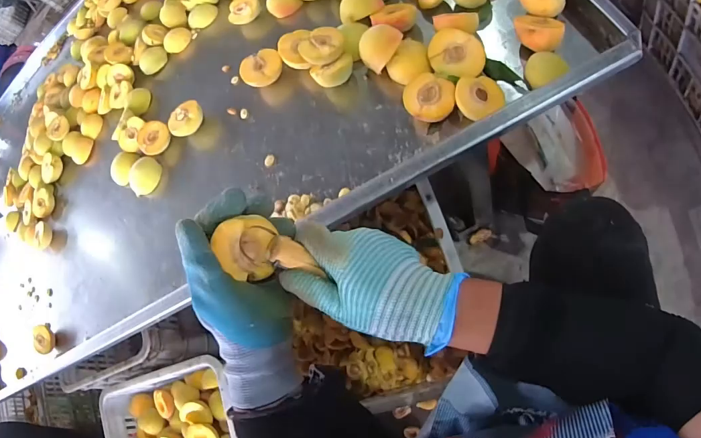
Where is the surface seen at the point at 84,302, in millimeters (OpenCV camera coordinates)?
(-461, 142, 604)

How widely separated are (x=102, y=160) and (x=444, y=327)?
0.706m

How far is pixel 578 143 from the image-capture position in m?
0.602

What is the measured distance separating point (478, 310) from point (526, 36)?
32.4 centimetres

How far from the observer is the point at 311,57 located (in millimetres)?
490

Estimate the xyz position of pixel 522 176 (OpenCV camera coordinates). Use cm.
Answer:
(26.2, -6.6, 58.3)

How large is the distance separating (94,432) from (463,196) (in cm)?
117.2

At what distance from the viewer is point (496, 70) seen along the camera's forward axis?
0.453 meters

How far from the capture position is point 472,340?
285 millimetres

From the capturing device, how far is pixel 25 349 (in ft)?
2.061

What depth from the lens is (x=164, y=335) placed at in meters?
0.731

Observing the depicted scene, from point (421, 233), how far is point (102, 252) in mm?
553

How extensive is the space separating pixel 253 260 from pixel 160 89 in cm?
55.1

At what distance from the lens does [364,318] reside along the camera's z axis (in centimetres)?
30.7

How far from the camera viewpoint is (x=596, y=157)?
570mm

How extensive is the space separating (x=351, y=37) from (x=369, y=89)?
77 mm

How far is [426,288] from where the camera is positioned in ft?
0.999

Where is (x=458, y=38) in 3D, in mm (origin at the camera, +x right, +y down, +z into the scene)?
(134, -209, 440)
